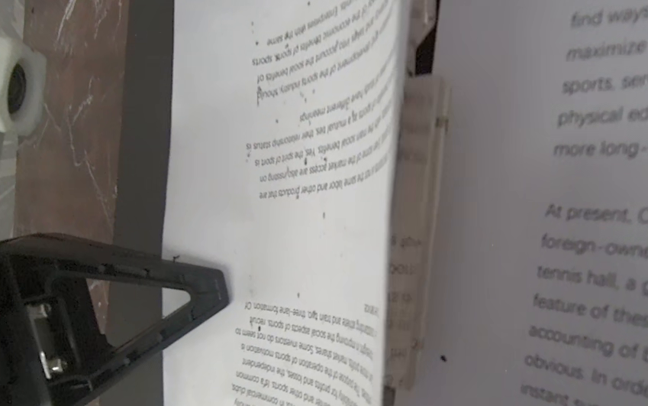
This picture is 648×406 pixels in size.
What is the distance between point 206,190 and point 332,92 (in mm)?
94

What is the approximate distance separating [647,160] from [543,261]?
0.028 m

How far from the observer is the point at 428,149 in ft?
0.460

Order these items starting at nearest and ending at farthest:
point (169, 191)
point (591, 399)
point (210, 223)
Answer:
1. point (591, 399)
2. point (210, 223)
3. point (169, 191)

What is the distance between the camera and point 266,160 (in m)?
0.215

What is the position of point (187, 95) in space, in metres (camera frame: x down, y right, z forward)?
(-0.048, -0.069, 0.283)

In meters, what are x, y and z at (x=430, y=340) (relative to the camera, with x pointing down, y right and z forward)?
(0.036, 0.029, 0.136)

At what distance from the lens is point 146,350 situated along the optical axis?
0.209m

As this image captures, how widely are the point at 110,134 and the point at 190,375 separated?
8.16 inches

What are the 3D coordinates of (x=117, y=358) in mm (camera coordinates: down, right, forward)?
(59, -82, 206)

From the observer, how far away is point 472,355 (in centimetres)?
12.6

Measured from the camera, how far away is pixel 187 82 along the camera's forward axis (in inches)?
11.20

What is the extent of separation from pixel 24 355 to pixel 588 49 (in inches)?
7.97

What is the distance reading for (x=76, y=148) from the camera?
1.498 feet

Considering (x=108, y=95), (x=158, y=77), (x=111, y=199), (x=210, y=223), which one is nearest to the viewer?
(x=210, y=223)

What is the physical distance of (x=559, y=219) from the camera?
11.4cm

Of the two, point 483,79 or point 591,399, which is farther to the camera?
point 483,79

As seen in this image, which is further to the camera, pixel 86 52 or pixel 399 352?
pixel 86 52

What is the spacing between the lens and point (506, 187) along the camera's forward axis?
0.126m

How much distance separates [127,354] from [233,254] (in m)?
0.057

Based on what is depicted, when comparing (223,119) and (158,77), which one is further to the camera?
(158,77)

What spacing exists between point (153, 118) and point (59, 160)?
0.231 m

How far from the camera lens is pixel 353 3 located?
0.600ft
